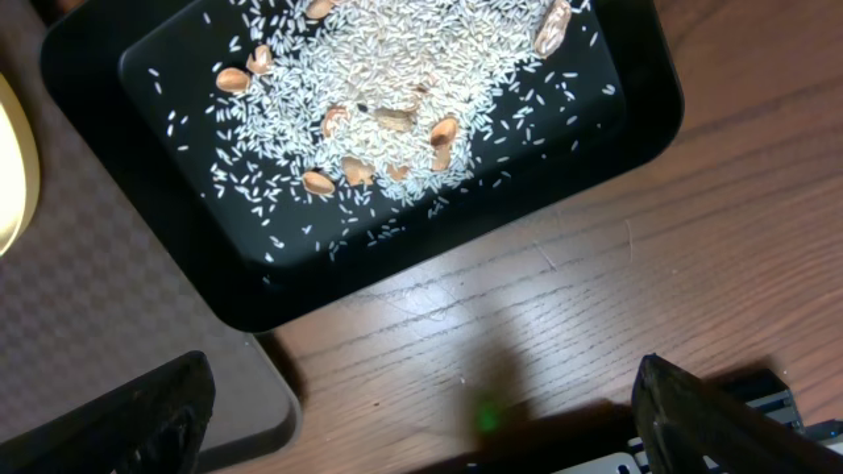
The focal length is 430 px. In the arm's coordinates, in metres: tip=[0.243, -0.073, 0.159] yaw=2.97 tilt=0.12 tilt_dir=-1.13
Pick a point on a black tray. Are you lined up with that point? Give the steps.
Black tray: at (258, 294)
Going straight down, the gripper lands at: (438, 201)
Gap right in the image ≈ -0.117 m
Gap up in the image ≈ -0.066 m
Image right, in the arm's axes = (cos(yaw), sin(yaw)) = (cos(2.97), sin(2.97)) = (-0.985, 0.171)
Image up, in the arm's axes = (-sin(yaw), cos(yaw)) = (-0.171, -0.985)
Move = gap right × image right + gap up × image up = -0.117 × (-0.985, 0.171) + (-0.066) × (-0.171, -0.985) = (0.127, 0.045) m
New position = tip + move = (0.243, -0.073) + (0.127, 0.045) = (0.370, -0.028) m
Length of the move = √(0.127² + 0.045²) = 0.135 m
Lined up (within 0.02 m)? 0.135 ≥ 0.02, so no
